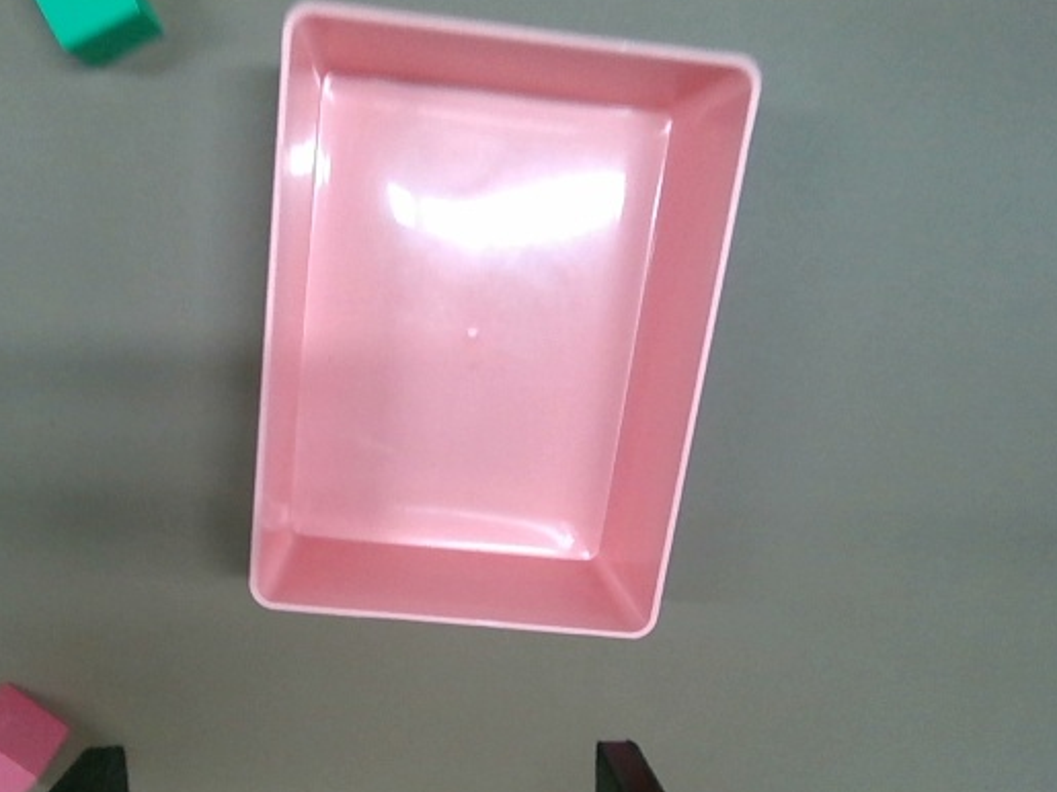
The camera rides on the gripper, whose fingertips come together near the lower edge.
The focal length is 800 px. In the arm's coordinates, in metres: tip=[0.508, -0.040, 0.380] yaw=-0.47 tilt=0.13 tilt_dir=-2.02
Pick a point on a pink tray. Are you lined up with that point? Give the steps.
Pink tray: pixel (503, 200)
Going straight down, the gripper lands at: (391, 415)
Error right in the image ~ 0.074 m
Error up in the image ~ 0.137 m
Image right, in the arm's axes = (cos(yaw), sin(yaw)) = (cos(-0.47), sin(-0.47)) = (0.892, -0.453)
Image up, in the arm's axes = (-sin(yaw), cos(yaw)) = (0.453, 0.892)
Move = error right * image right + error up * image up = 0.074 * (0.892, -0.453) + 0.137 * (0.453, 0.892) = (0.128, 0.089) m
Goal = tip + move = (0.508, -0.040) + (0.128, 0.089) = (0.636, 0.049) m
Distance to move = sqrt(0.128**2 + 0.089**2) = 0.156 m
Lined up (within 0.02 m)? 0.156 >= 0.02, so no
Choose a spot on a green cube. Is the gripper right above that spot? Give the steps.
Green cube: pixel (97, 11)
Going straight down, the gripper lands at: (391, 415)
Error right in the image ~ -0.153 m
Error up in the image ~ 0.234 m
Image right, in the arm's axes = (cos(yaw), sin(yaw)) = (cos(-0.47), sin(-0.47)) = (0.892, -0.453)
Image up, in the arm's axes = (-sin(yaw), cos(yaw)) = (0.453, 0.892)
Move = error right * image right + error up * image up = -0.153 * (0.892, -0.453) + 0.234 * (0.453, 0.892) = (-0.030, 0.278) m
Goal = tip + move = (0.508, -0.040) + (-0.030, 0.278) = (0.478, 0.238) m
Distance to move = sqrt((-0.030)**2 + 0.278**2) = 0.280 m
Lined up (within 0.02 m)? 0.280 >= 0.02, so no
